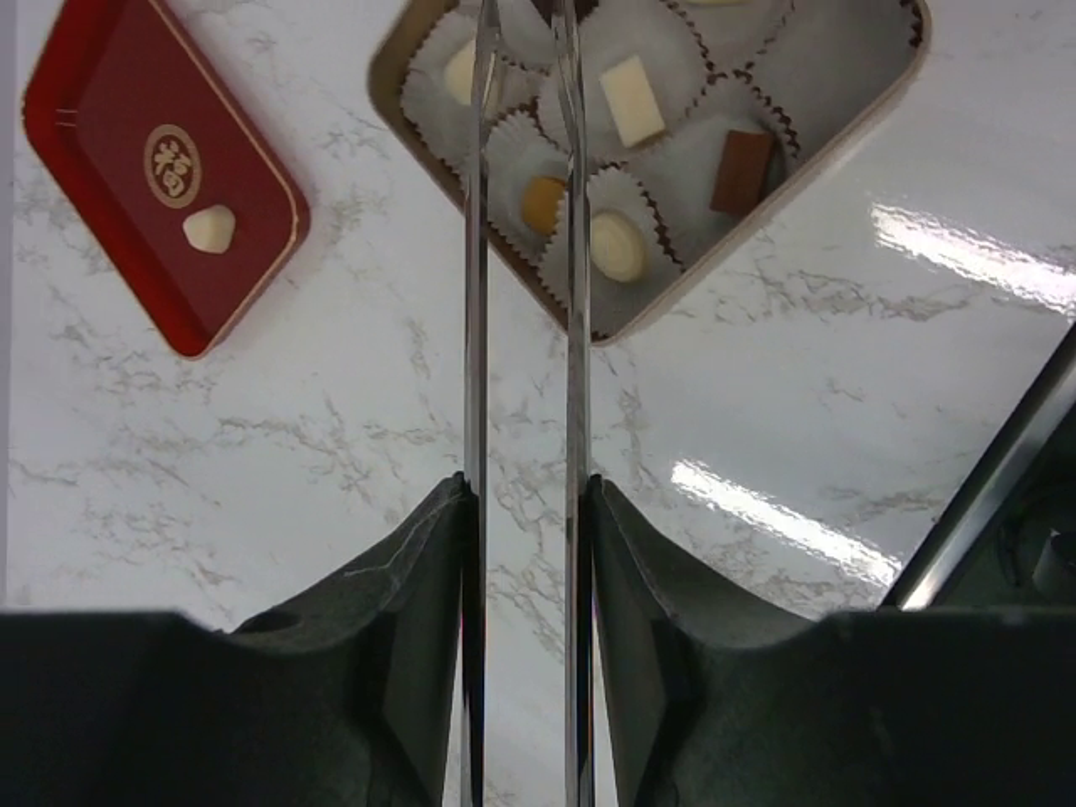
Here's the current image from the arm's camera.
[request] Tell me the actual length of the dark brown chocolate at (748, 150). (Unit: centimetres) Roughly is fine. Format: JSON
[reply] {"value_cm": 3}
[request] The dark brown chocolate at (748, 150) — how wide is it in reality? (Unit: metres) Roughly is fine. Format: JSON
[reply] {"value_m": 0.02}
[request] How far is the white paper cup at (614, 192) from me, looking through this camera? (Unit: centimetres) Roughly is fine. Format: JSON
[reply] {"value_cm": 32}
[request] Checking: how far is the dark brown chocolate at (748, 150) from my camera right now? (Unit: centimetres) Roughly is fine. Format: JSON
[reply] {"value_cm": 29}
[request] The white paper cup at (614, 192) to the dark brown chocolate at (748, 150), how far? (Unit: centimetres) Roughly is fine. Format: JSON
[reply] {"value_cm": 6}
